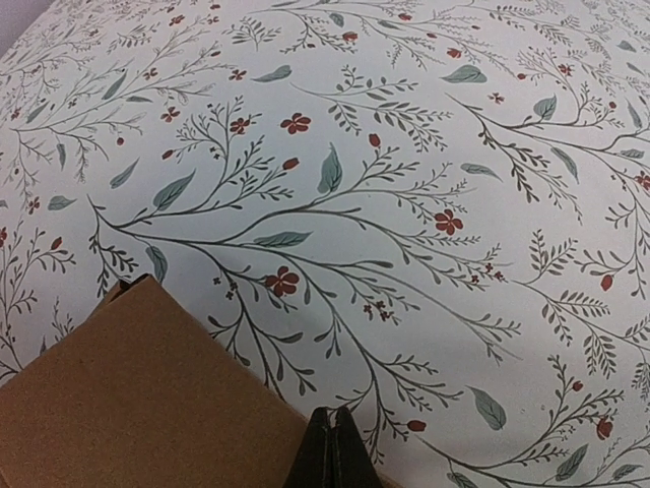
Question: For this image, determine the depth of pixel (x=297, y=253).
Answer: 6.7 in

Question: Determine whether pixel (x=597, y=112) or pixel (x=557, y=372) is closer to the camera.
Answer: Pixel (x=557, y=372)

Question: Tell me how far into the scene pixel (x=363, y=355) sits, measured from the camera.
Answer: 5.9 in

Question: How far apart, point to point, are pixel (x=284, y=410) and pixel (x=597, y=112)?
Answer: 10.8 in

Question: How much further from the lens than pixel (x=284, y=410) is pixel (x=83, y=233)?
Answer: 3.5 in

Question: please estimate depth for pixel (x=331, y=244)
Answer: 6.7 in

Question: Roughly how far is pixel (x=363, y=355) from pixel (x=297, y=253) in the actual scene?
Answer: 2.3 in

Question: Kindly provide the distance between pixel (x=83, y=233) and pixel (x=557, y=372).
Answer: 11.2 in

